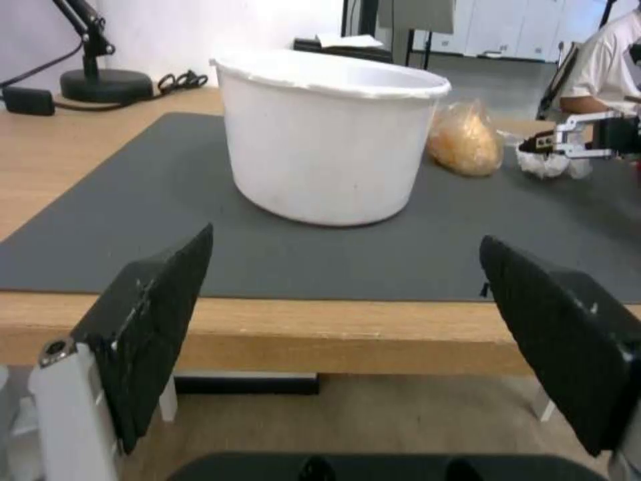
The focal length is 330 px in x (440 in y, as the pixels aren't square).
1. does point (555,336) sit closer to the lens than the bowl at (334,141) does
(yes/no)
yes
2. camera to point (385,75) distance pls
approx. 0.395 meters
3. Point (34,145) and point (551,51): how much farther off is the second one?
approx. 2.277 meters
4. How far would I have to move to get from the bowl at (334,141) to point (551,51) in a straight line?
approx. 3.264 meters
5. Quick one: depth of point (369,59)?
approx. 0.652 meters
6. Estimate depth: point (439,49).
approx. 2.576 meters
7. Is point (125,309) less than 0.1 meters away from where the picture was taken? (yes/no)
yes
